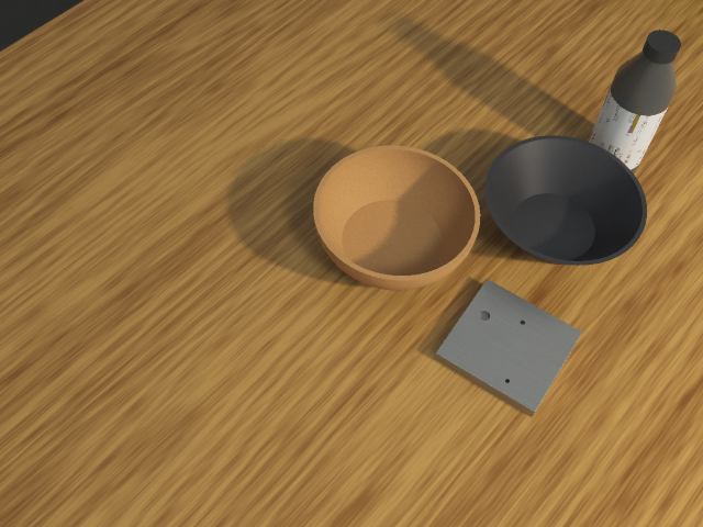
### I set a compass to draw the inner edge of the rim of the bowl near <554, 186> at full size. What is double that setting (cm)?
14 cm

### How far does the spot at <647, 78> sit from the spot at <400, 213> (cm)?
26 cm

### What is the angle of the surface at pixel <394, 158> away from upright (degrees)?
12°

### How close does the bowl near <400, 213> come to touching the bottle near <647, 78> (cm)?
16 cm

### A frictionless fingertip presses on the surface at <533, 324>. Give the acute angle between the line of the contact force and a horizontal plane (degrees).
90°

